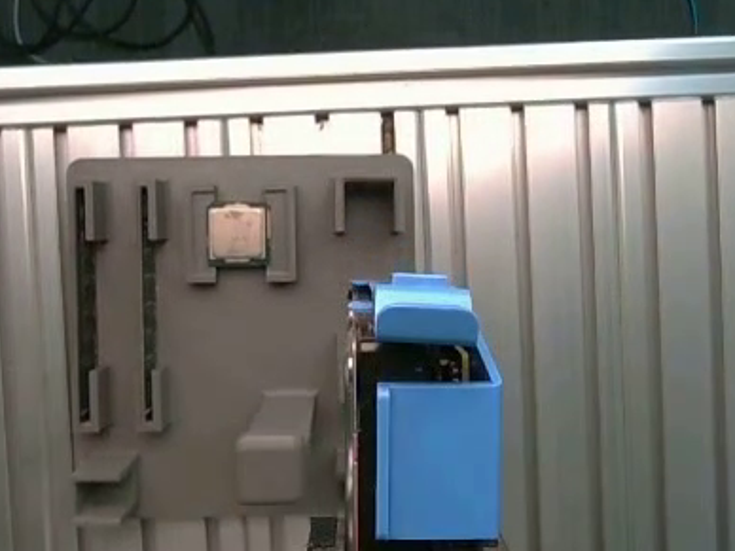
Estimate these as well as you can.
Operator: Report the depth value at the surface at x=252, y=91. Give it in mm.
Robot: about 456 mm
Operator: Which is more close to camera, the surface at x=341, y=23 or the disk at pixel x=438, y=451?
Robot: the disk at pixel x=438, y=451
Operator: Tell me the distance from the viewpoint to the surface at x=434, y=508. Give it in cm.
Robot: about 11.6 cm
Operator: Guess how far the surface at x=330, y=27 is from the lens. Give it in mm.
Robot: about 1294 mm
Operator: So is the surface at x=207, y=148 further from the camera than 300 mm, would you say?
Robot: yep
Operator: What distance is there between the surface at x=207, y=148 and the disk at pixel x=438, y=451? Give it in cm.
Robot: about 37.1 cm
